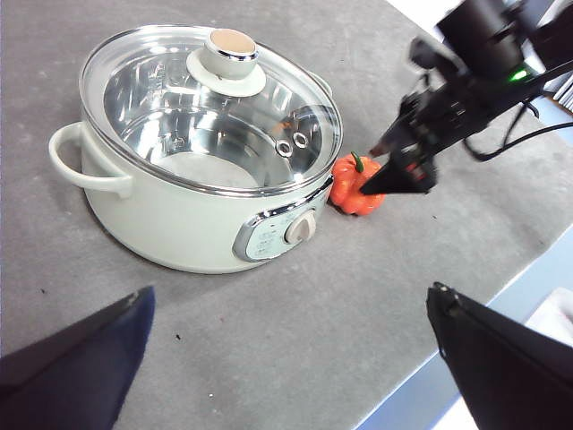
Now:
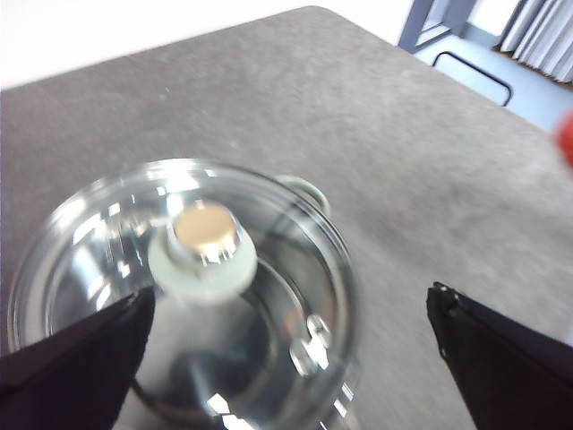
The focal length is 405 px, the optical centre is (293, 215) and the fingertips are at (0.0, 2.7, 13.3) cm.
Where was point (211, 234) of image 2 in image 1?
[236, 50]
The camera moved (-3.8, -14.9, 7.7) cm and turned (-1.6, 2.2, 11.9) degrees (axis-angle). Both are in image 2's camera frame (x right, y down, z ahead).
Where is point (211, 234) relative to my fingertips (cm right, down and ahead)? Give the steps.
Match in image 1: (236, 50)
Lens distortion: small
Corrected for the turn = (236, 50) rotated by (1.6, -2.2, -11.9) degrees = (185, 53)
Parallax in y = 53 - 234 = -181 px
Pixels from centre = 53 - 215 = -162 px
Depth = (focal length × move down - pixels from centre × move ahead) / parallax = (405 × (-14.9) - (-162) × 7.7) / (-181) = (-6034.5 - (-1247.4)) / (-181) = -4787.1 / (-181) = 26.4 cm
Right of the camera = (x - centre x) × depth / focal length = (211 - 293) × 26.4 / 405 = -5.3 cm
Down from the camera = (y - centre y) × depth / focal length = (234 - 215) × 26.4 / 405 = 1.2 cm
Offset = (right, down, depth) - fingertips = (-5.3, 1.2, 26.4) - (0.0, 2.7, 13.3) = (-5.3, -1.5, 13.1) cm
Would closing now pinch that exact spot? no
